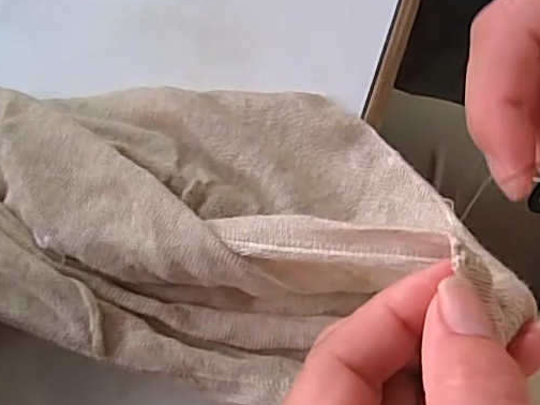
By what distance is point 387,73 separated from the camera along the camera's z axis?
11.08 inches

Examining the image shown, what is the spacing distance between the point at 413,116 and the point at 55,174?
30.5 centimetres

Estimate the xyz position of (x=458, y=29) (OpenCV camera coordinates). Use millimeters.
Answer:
(320, -294, 997)

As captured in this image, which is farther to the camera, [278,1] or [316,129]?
[278,1]

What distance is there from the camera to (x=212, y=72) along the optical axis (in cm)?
29.7

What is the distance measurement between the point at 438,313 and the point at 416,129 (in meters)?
0.334

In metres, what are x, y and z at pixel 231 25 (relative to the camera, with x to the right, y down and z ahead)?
(-0.018, -0.087, 0.298)

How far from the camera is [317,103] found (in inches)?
10.68

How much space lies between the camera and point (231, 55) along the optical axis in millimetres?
296

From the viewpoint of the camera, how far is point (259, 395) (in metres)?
0.229

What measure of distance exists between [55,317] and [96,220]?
0.037 meters

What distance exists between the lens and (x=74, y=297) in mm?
235

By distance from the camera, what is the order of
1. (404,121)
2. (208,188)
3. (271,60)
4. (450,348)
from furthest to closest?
(404,121) > (271,60) > (208,188) > (450,348)

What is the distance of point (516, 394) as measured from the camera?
12.7 centimetres

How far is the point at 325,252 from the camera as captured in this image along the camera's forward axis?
19.0cm

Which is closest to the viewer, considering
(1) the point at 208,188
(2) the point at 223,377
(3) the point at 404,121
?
(2) the point at 223,377

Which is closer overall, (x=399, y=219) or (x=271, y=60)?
(x=399, y=219)

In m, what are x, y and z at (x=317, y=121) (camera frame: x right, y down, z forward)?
(0.021, -0.036, 0.267)

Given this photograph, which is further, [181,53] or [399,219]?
[181,53]

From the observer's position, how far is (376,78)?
282mm

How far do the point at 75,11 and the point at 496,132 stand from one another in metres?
0.241

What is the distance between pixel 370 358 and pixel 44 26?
0.811 ft
